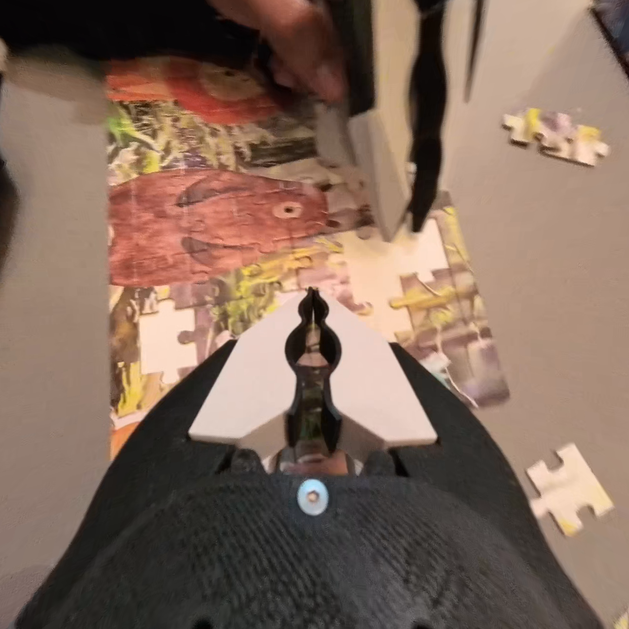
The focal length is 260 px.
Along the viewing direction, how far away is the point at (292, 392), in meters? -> ~0.075 meters.
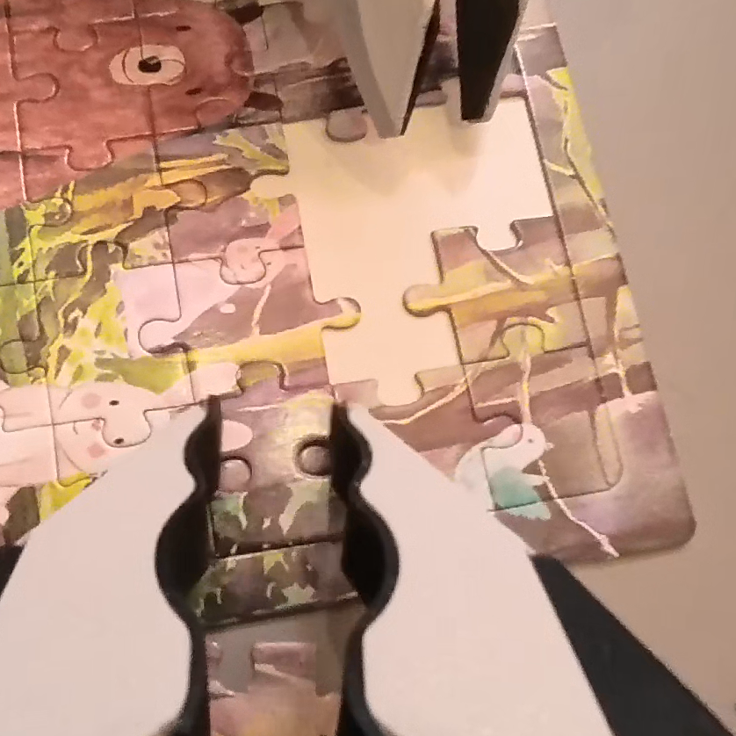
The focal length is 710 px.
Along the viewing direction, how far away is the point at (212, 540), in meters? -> ~0.146 meters.
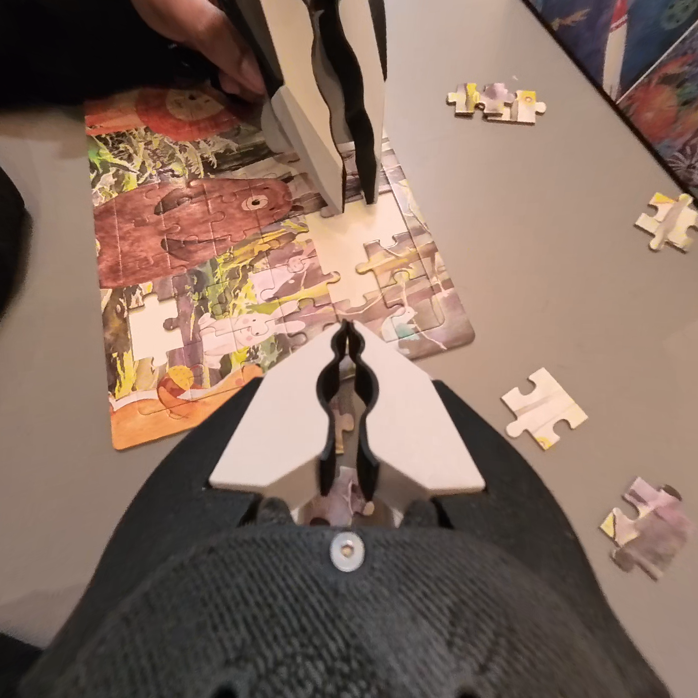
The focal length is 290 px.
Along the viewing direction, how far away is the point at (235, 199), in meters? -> ~0.206 meters.
